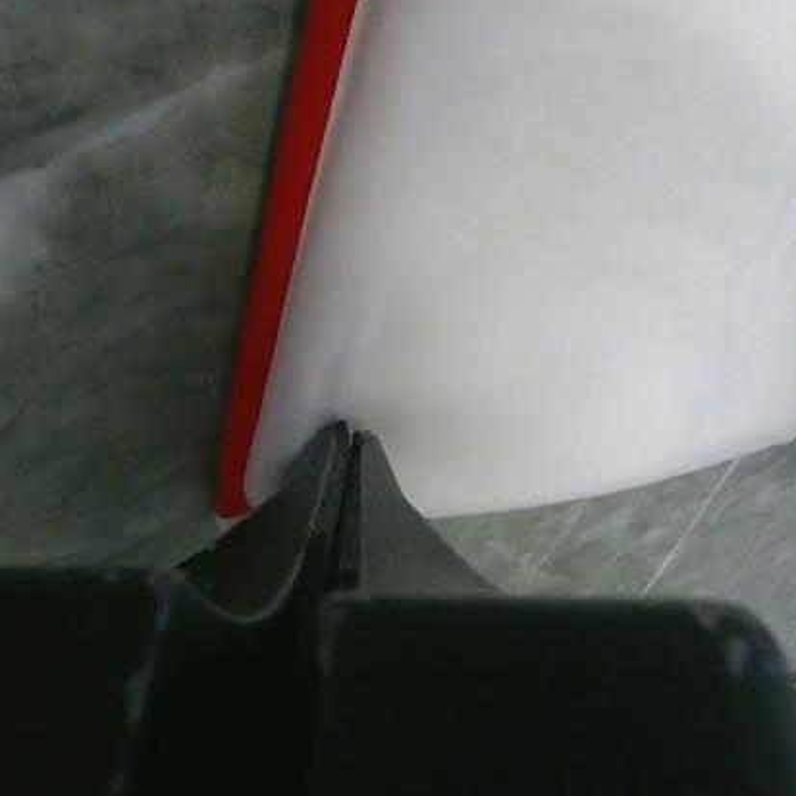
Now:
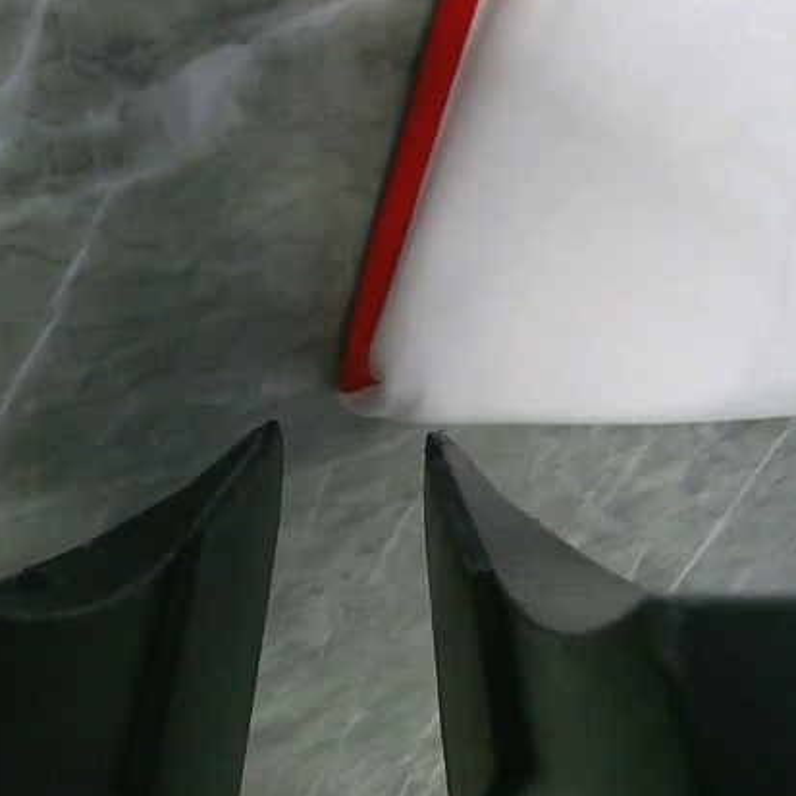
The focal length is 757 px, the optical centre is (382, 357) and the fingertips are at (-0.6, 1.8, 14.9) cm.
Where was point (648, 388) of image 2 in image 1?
[578, 469]
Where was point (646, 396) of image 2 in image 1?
[578, 476]
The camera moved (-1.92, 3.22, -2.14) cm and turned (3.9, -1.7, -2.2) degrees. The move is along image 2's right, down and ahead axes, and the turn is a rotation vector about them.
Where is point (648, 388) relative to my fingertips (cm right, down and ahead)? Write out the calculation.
Same point in image 1: (578, 469)
Lens distortion: small
Corrected for the turn = (578, 469) rotated by (-3.9, 1.7, 2.2) degrees = (599, 531)
Parallax in y = 531 − 388 = 143 px
Pixels from centre = 531 − 357 = 174 px
Depth = (focal length × move down − pixels from centre × move ahead) / parallax = (757 × 3.22 − 174 × (-2.14)) / 143 = (2437.54 − (-372.36)) / 143 = 2809.9 / 143 = 19.6 cm
Right of the camera = (x − centre x) × depth / focal length = (648 − 382) × 19.6 / 757 = 6.9 cm
Down from the camera = (y − centre y) × depth / focal length = (388 − 357) × 19.6 / 757 = 0.8 cm
Offset = (right, down, depth) − fingertips = (6.9, 0.8, 19.6) − (-0.6, 1.8, 14.9) = (7.5, -1.0, 4.7) cm
Between the fingers? no
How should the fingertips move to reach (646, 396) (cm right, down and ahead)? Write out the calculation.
Same point in image 1: (578, 476)
Lens distortion: small
Corrected for the turn = (578, 476) rotated by (-3.9, 1.7, 2.2) degrees = (599, 539)
Parallax in y = 539 − 396 = 143 px
Pixels from centre = 539 − 357 = 182 px
Depth = (focal length × move down − pixels from centre × move ahead) / parallax = (757 × 3.22 − 182 × (-2.14)) / 143 = (2437.54 − (-389.48)) / 143 = 2827.02 / 143 = 19.8 cm
Right of the camera = (x − centre x) × depth / focal length = (646 − 382) × 19.8 / 757 = 6.9 cm
Down from the camera = (y − centre y) × depth / focal length = (396 − 357) × 19.8 / 757 = 1.0 cm
Offset = (right, down, depth) − fingertips = (6.9, 1.0, 19.8) − (-0.6, 1.8, 14.9) = (7.5, -0.8, 4.9) cm
Between the fingers? no
